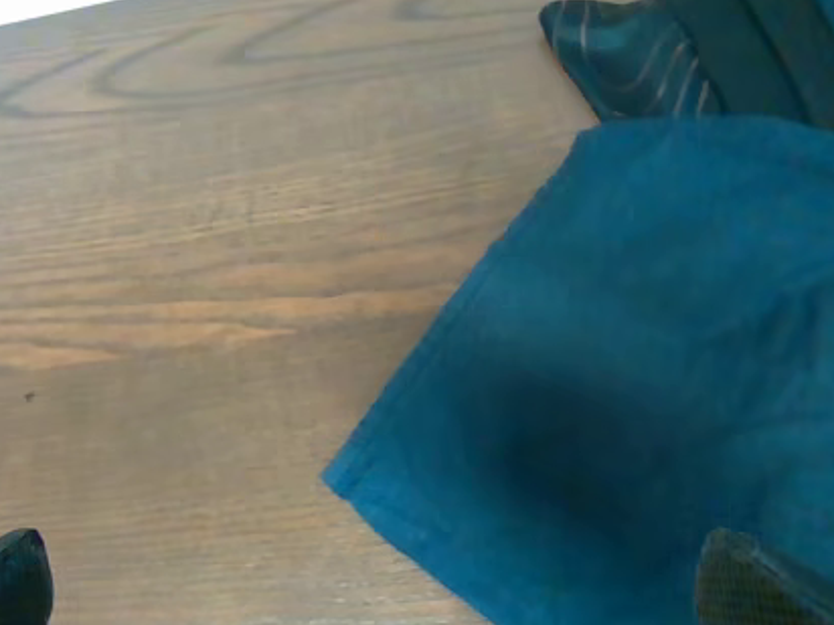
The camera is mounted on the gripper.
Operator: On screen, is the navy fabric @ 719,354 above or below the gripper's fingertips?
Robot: above
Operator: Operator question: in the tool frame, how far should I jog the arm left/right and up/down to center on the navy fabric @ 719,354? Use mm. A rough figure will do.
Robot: right by 162; down by 60
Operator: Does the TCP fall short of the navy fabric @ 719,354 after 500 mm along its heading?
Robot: nope
